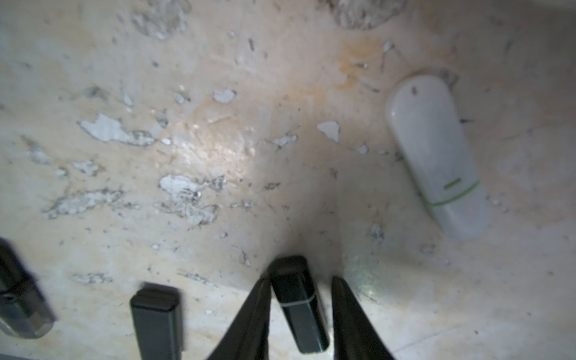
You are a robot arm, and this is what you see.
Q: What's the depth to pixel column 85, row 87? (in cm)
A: approximately 6.3 cm
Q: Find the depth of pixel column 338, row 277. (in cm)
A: approximately 9.2 cm
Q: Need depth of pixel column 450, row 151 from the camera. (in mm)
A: approximately 65 mm
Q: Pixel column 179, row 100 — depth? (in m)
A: approximately 0.064 m
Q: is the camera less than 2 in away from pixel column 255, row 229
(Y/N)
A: N
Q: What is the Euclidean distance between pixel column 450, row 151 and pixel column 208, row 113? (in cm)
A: approximately 7.8 cm
